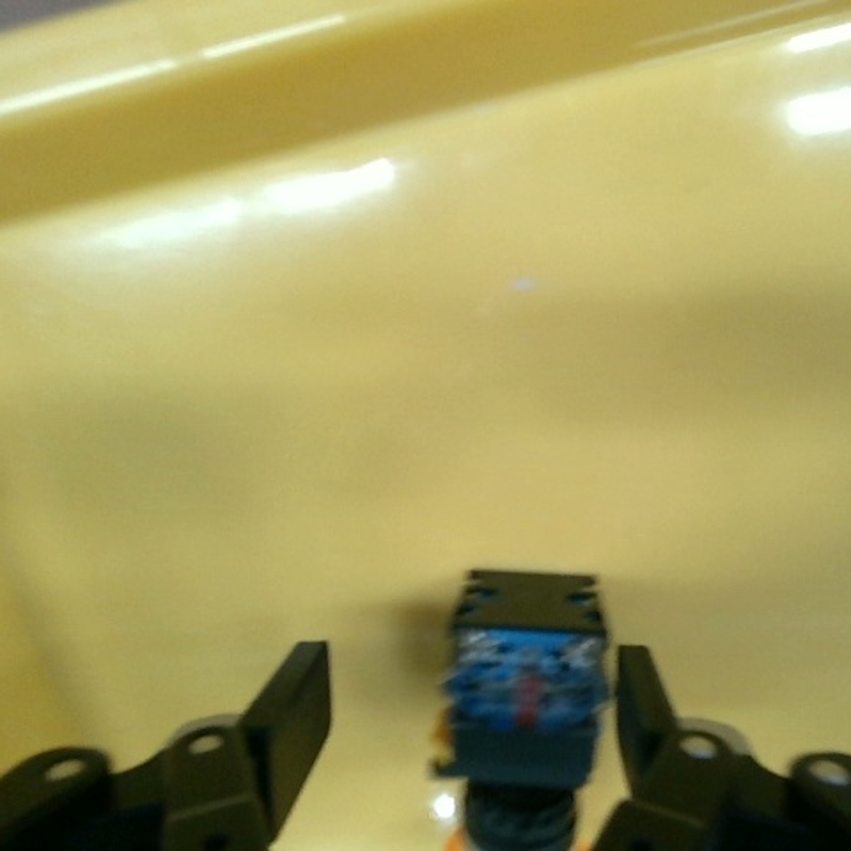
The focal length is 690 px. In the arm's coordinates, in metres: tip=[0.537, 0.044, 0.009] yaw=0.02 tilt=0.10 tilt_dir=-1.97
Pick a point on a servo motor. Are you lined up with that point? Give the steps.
Servo motor: at (523, 674)
Where the gripper would land: (478, 677)
Error right in the picture ≈ 0.011 m
Error up in the picture ≈ 0.008 m
Picture right, in the arm's axes = (cos(yaw), sin(yaw)) = (cos(0.02), sin(0.02)) = (1.000, 0.020)
Picture up, in the arm's axes = (-sin(yaw), cos(yaw)) = (-0.020, 1.000)
Move = error right × picture right + error up × picture up = 0.011 × (1.000, 0.020) + 0.008 × (-0.020, 1.000) = (0.011, 0.008) m
Goal = tip + move = (0.537, 0.044) + (0.011, 0.008) = (0.548, 0.052) m
Length of the move = √(0.011² + 0.008²) = 0.014 m
Lined up (within 0.02 m)? 0.014 < 0.02, so yes
